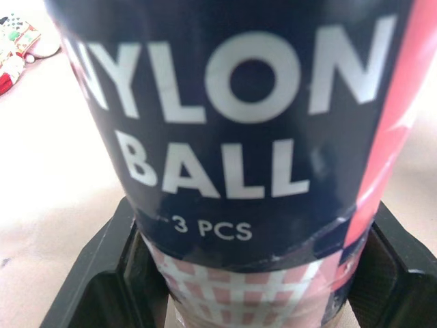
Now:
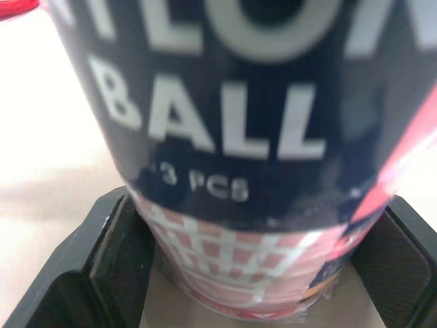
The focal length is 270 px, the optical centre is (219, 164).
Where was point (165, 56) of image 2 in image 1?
moved
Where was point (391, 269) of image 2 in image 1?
on the gripper
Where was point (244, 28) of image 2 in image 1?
moved
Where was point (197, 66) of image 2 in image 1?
moved
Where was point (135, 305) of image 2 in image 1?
on the gripper
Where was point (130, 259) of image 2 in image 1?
on the gripper
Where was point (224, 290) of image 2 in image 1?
out of view
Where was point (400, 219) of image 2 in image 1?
on the gripper
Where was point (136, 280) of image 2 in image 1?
on the gripper
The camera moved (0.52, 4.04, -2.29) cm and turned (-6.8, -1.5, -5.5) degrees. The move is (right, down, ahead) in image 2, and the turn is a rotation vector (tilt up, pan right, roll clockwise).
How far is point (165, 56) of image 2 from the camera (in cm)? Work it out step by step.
Same point in image 1: it moved, so can't triangulate
Depth ≈ 3.4 cm
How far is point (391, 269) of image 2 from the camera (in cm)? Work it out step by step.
Same point in image 1: it moves with the camera, so can't triangulate
Depth ≈ 6.4 cm
